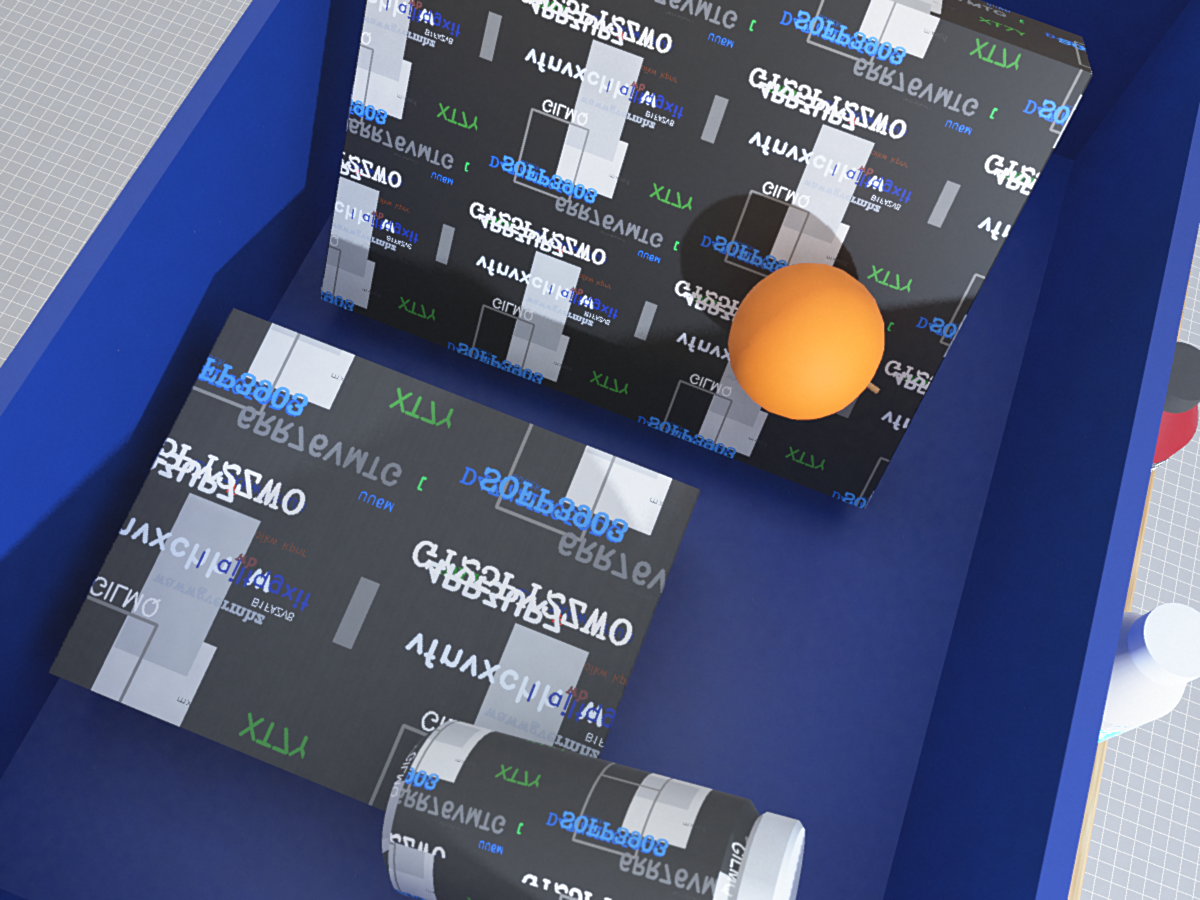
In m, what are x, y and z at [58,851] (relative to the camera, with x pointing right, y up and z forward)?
(-0.231, -0.171, 0.521)

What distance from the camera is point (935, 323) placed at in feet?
1.755

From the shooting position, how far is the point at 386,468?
51.9cm

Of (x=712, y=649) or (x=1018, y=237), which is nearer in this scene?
(x=712, y=649)

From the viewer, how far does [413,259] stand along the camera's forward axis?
58.6 cm

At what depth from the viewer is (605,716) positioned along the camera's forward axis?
497mm

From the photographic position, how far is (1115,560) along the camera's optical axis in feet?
1.453

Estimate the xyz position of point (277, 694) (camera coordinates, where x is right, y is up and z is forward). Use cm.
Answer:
(-13.0, -9.9, 49.4)

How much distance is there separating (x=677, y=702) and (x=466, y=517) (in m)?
0.142

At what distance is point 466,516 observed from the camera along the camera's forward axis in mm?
515

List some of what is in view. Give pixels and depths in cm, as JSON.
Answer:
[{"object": "box", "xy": [689, 188], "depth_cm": 53.1}]

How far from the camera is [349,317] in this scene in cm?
64.0

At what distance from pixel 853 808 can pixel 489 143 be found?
1.130 feet

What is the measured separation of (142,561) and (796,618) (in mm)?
302

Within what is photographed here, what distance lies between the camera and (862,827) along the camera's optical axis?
22.04 inches

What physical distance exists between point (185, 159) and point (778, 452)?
29.6 cm

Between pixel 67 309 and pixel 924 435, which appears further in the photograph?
pixel 924 435

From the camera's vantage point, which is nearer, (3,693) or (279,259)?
(3,693)
